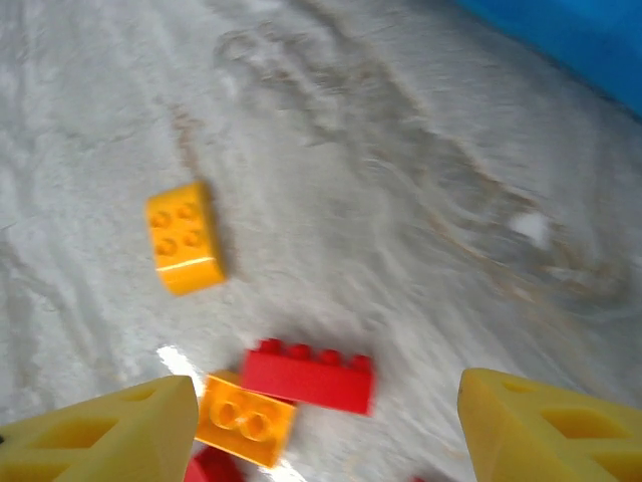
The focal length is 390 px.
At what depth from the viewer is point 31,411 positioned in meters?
0.227

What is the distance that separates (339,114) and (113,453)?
8.40 inches

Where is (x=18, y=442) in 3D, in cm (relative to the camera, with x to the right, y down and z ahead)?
(-4.9, 3.2, 6.3)

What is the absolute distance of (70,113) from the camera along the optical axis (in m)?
0.259

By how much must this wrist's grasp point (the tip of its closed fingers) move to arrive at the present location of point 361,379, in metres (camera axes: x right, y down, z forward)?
(0.017, 0.028, 0.088)

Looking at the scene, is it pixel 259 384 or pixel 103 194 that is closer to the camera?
pixel 259 384

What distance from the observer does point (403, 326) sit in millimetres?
213

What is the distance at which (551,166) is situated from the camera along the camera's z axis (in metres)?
0.219

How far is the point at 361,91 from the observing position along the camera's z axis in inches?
9.42

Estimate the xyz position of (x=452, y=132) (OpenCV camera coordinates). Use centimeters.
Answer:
(7.6, -6.4, 22.9)

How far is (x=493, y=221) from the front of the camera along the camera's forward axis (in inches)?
8.55

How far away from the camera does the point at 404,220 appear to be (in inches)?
8.77

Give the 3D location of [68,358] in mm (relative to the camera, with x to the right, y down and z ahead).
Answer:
(-151, 70, 230)

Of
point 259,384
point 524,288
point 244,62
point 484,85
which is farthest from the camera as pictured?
point 244,62

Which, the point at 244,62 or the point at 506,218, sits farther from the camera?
the point at 244,62

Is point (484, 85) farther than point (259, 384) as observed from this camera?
Yes

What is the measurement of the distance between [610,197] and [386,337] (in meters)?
0.145

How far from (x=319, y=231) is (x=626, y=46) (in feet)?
0.553

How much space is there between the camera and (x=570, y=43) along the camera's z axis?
192 millimetres

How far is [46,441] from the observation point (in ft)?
0.215

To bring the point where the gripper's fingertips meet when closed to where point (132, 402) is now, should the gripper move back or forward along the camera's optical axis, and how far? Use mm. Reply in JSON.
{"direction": "back", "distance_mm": 17}

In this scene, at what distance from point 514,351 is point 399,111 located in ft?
0.489

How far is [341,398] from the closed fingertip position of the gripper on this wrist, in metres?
0.095

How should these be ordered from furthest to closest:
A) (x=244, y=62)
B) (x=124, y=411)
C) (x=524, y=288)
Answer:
(x=244, y=62) > (x=524, y=288) > (x=124, y=411)

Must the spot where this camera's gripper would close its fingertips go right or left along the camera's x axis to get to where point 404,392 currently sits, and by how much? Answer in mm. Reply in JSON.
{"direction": "right", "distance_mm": 43}

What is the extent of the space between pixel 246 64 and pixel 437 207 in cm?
15.1

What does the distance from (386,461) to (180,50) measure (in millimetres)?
279
